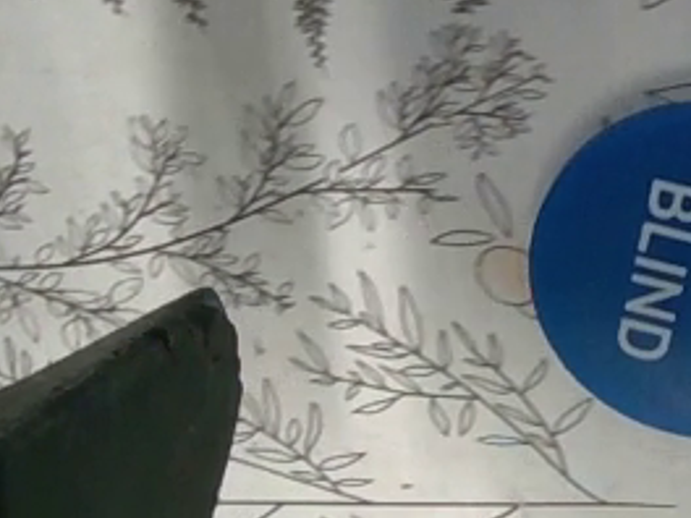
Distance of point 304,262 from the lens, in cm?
17.2 cm.

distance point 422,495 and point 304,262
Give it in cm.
4.2 cm.

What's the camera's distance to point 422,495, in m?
0.182 m.

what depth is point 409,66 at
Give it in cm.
15.3 cm.

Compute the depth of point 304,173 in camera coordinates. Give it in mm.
166 mm.

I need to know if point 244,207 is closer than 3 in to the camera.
No.

